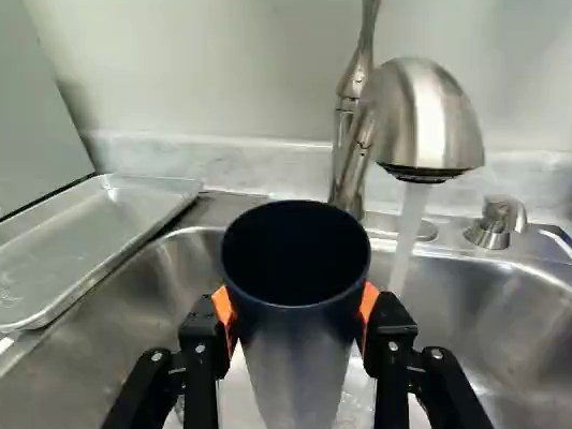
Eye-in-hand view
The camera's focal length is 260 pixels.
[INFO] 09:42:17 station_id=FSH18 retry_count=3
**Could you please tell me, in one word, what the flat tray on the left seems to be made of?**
Metal

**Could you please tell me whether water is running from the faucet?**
Yes, water is running from the faucet.

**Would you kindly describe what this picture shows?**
A black gripper with orange pads holds a dark, cup-like container over a metal sink, with a running faucet behind it and a shallow tray on the left.

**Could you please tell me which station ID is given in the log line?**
The station ID is FSH18.

**The spot at x=542, y=344 farther than the faucet at x=430, y=126 by? No need to be exact.**
16 cm

**does the metal tray at x=60, y=252 sit closer to the lens than pixel x=52, y=0 does
Reply YES or NO.**
YES

